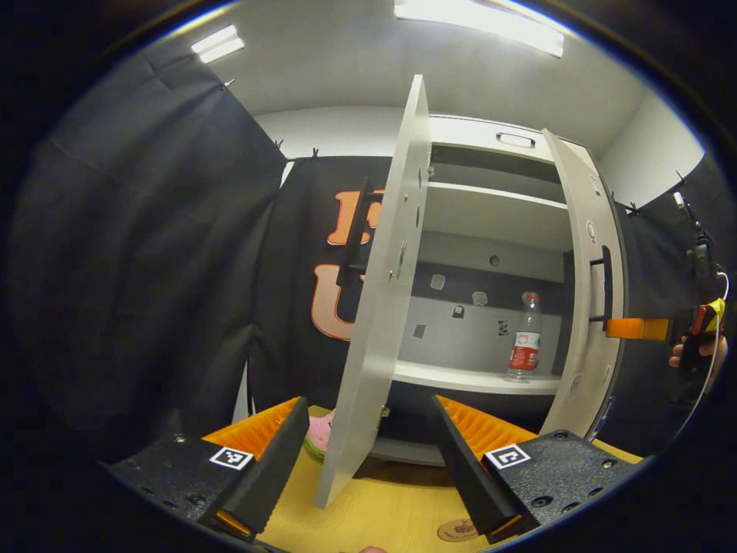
depth order the surface at (373, 277) vs the surface at (448, 121) - farther ... the surface at (448, 121)
sensor-to-surface at (270, 229) distance ... 102 cm
Euclidean the cabinet located at (493, 138)–the bottle located at (525, 338) ... 57 cm
camera depth of the cabinet located at (493, 138) ... 49 cm
farther item, the bottle located at (525, 338) vs the surface at (554, 305) ... the surface at (554, 305)
